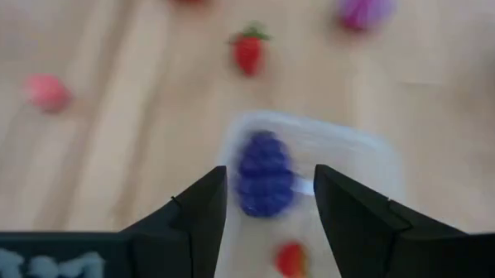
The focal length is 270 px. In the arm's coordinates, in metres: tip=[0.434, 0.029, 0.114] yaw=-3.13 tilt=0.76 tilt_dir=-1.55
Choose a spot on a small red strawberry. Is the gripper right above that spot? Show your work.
Small red strawberry: pixel (247, 39)
Going straight down, the gripper lands at: (261, 200)
Offset right in the picture ≈ -0.009 m
Offset up in the picture ≈ 0.145 m
Picture right, in the arm's axes = (cos(yaw), sin(yaw)) = (cos(-3.13), sin(-3.13)) = (-1.000, -0.012)
Picture up, in the arm's axes = (-sin(yaw), cos(yaw)) = (0.012, -1.000)
Move = offset right × picture right + offset up × picture up = -0.009 × (-1.000, -0.012) + 0.145 × (0.012, -1.000) = (0.011, -0.145) m
Goal = tip + move = (0.434, 0.029) + (0.011, -0.145) = (0.445, -0.116) m
Distance to move = √(0.011² + (-0.145)²) = 0.145 m
Lined up (within 0.02 m)? 0.145 ≥ 0.02, so no
